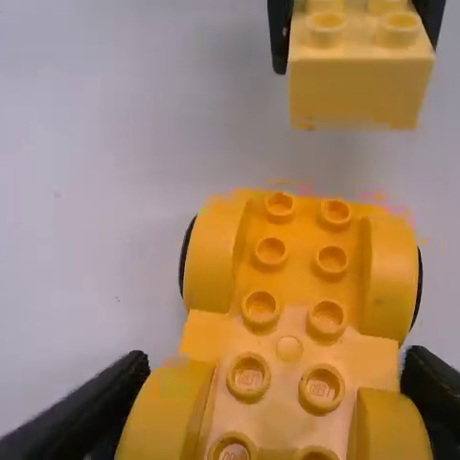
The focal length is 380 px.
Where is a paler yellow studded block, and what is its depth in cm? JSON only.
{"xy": [361, 55], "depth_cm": 8.5}
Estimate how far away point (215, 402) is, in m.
0.08
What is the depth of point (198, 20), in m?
0.22
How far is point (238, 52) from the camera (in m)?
0.20
